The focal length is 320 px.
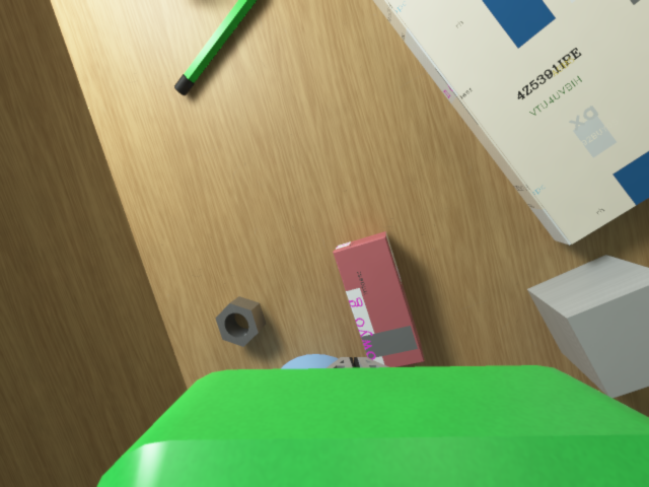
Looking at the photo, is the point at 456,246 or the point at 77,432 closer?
the point at 456,246

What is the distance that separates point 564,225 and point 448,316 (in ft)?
0.31

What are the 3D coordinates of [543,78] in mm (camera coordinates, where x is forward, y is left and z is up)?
(183, -125, 94)

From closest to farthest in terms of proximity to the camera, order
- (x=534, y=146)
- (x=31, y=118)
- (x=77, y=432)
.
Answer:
(x=534, y=146), (x=31, y=118), (x=77, y=432)

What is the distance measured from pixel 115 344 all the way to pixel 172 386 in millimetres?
304

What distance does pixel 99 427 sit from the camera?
144.4cm

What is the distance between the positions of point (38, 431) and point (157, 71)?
205.6 centimetres

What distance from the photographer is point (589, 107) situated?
0.18m

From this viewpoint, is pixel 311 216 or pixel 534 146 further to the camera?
pixel 311 216

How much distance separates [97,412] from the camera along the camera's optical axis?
56.33 inches

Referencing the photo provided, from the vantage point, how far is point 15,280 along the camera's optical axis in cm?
139.8

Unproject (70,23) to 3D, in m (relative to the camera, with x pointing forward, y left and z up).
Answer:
(0.255, 0.203, 0.175)

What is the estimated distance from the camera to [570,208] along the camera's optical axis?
191 millimetres

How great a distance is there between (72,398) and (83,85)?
5.660 ft

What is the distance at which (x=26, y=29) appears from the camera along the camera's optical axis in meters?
1.19

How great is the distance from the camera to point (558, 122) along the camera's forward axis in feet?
0.61

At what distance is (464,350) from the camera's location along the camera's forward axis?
0.24m
